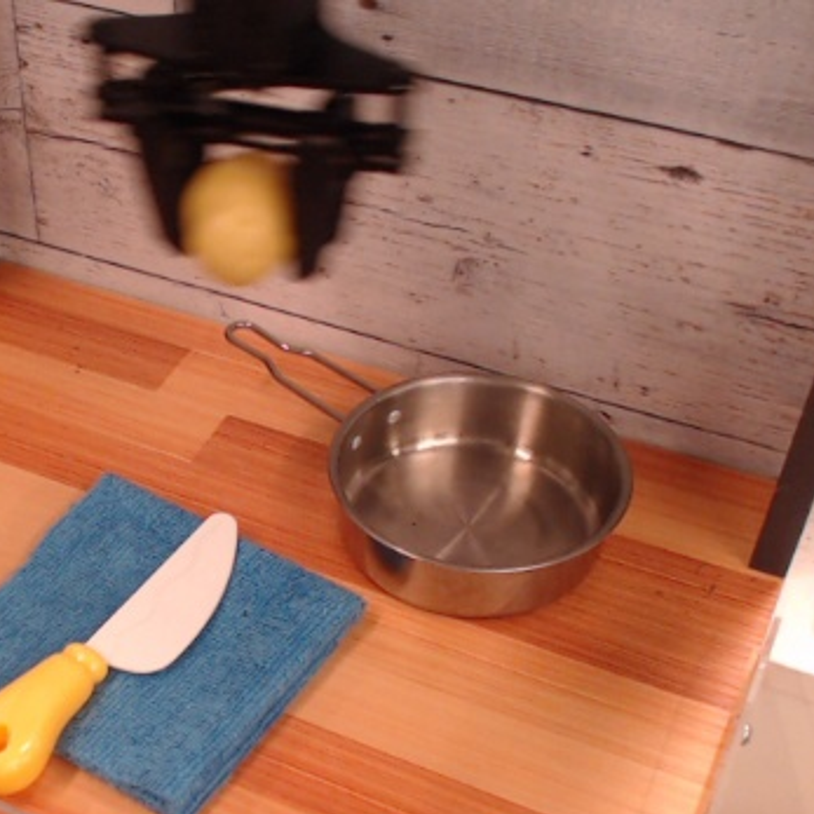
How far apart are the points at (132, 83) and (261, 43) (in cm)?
5.8
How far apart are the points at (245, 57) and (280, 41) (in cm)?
1.2
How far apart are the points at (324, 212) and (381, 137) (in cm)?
2.7
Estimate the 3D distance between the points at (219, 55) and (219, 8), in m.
0.014
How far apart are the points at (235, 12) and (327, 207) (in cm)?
6.1
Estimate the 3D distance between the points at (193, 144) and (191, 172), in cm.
0.9
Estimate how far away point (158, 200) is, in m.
0.445
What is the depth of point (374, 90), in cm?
39.6
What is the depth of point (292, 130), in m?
0.418
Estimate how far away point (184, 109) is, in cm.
42.7
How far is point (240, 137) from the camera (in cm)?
42.7
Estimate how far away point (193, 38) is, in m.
0.403
